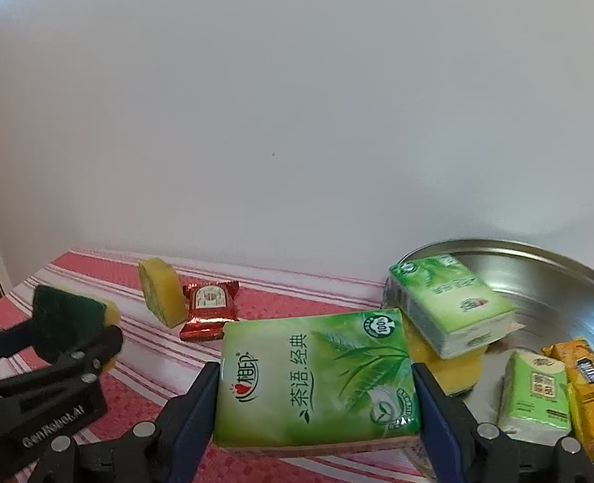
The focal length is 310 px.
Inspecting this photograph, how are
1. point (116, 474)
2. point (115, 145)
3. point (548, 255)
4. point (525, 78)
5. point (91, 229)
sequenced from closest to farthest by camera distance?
1. point (116, 474)
2. point (525, 78)
3. point (548, 255)
4. point (115, 145)
5. point (91, 229)

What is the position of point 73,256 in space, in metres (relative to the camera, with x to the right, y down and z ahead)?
(-0.432, 0.013, 0.489)

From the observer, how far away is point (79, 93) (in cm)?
43.0

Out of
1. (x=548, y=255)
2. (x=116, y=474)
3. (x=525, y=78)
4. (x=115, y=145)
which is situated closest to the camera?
(x=116, y=474)

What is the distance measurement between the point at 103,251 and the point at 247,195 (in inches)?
12.60

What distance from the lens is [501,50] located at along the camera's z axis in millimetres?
210

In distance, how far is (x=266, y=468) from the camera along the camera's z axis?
0.152 m

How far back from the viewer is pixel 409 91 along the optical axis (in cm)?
27.2

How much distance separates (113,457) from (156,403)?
0.176m

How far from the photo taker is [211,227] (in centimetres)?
43.6

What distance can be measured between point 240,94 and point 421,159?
218 millimetres

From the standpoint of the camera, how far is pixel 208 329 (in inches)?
10.36

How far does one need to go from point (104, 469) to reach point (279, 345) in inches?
2.78

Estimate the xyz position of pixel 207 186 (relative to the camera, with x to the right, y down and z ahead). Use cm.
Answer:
(-12.1, -7.7, 41.0)

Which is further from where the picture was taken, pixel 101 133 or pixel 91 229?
pixel 91 229

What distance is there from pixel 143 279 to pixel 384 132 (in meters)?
0.296

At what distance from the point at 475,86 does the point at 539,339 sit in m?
0.257

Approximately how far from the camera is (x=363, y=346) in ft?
0.324

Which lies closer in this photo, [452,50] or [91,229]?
[452,50]

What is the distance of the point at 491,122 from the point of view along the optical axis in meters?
0.251

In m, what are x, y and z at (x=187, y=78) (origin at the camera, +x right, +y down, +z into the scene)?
(-0.142, -0.217, 0.350)

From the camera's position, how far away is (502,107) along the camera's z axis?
0.239m

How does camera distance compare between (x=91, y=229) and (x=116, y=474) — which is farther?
(x=91, y=229)
